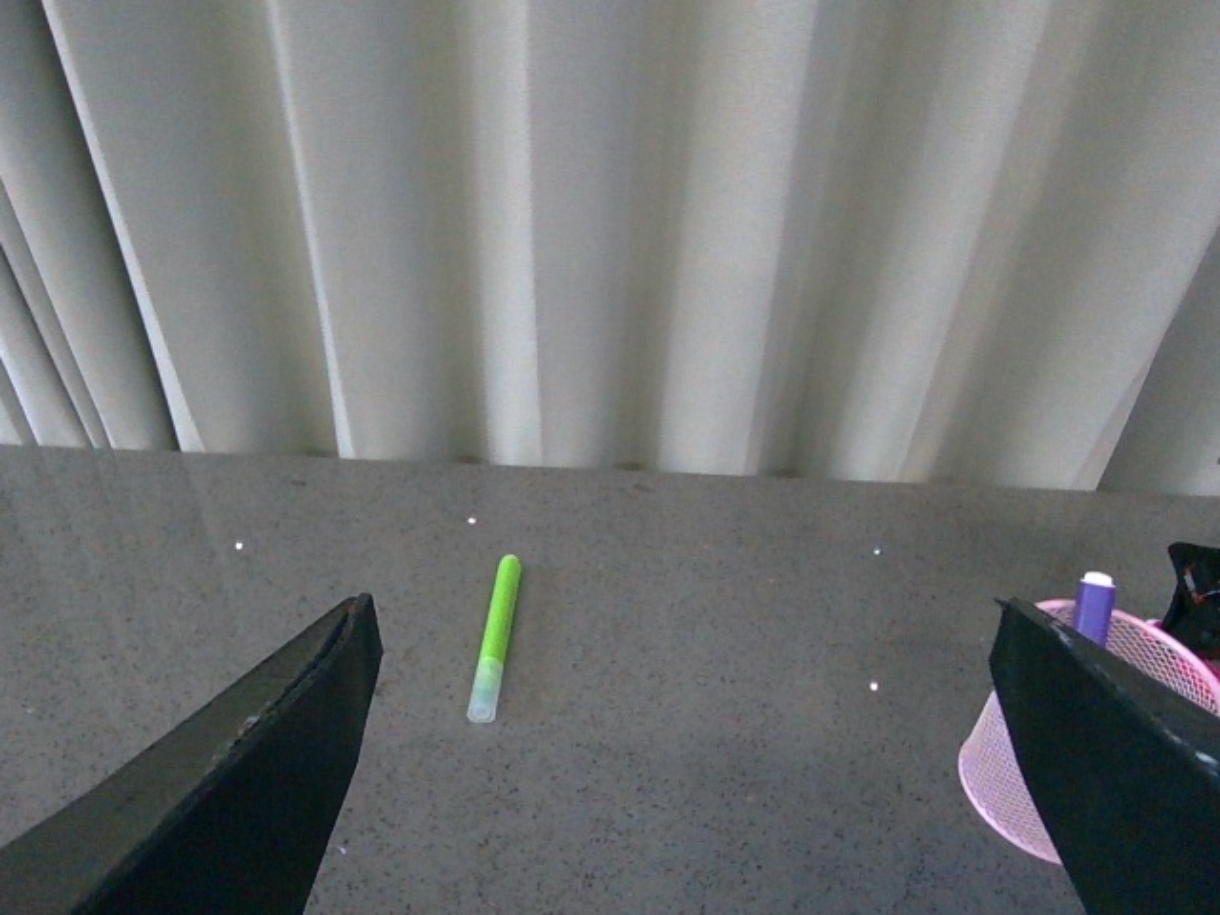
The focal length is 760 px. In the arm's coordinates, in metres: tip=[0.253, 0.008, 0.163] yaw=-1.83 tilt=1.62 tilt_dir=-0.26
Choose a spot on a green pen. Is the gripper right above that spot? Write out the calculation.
Green pen: pixel (485, 694)
Where the gripper would land: below the picture
Offset right in the picture ≈ -0.072 m
Offset up in the picture ≈ 0.248 m
Picture right, in the arm's axes = (cos(yaw), sin(yaw)) = (cos(-1.83), sin(-1.83)) = (-0.256, -0.967)
Picture up, in the arm's axes = (-sin(yaw), cos(yaw)) = (0.967, -0.256)
Move = offset right × picture right + offset up × picture up = -0.072 × (-0.256, -0.967) + 0.248 × (0.967, -0.256) = (0.258, 0.006) m
New position = tip + move = (0.253, 0.008) + (0.258, 0.006) = (0.511, 0.014) m
Length of the move = √(0.258² + 0.006²) = 0.258 m
Lined up (within 0.02 m)? 0.258 ≥ 0.02, so no
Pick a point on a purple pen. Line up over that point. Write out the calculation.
Purple pen: pixel (1095, 595)
Where the gripper would land: below the picture
Offset right in the picture ≈ 0.235 m
Offset up in the picture ≈ 0.222 m
Picture right, in the arm's axes = (cos(yaw), sin(yaw)) = (cos(-1.83), sin(-1.83)) = (-0.256, -0.967)
Picture up, in the arm's axes = (-sin(yaw), cos(yaw)) = (0.967, -0.256)
Move = offset right × picture right + offset up × picture up = 0.235 × (-0.256, -0.967) + 0.222 × (0.967, -0.256) = (0.155, -0.284) m
New position = tip + move = (0.253, 0.008) + (0.155, -0.284) = (0.408, -0.276) m
Length of the move = √(0.155² + (-0.284)²) = 0.324 m
Already lined up (within 0.02 m)? 0.324 ≥ 0.02, so no
